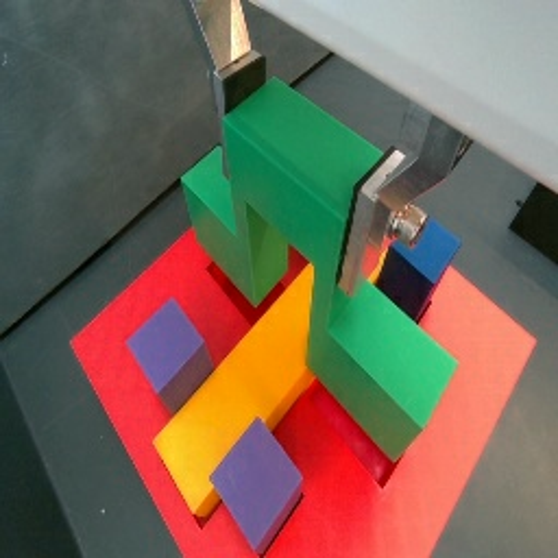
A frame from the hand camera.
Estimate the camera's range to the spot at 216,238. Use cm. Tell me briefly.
The depth of the spot at 216,238 is 21.6 centimeters.
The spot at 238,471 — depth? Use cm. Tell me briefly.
The spot at 238,471 is at a depth of 14.5 centimeters.
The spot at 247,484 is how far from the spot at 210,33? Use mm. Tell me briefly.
distance from the spot at 210,33 to the spot at 247,484 is roughly 139 millimeters
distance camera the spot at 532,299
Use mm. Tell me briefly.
The camera sees the spot at 532,299 at a depth of 302 millimeters.
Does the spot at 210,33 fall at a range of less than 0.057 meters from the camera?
No
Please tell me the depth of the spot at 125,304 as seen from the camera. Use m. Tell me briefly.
The camera sees the spot at 125,304 at a depth of 0.251 meters.
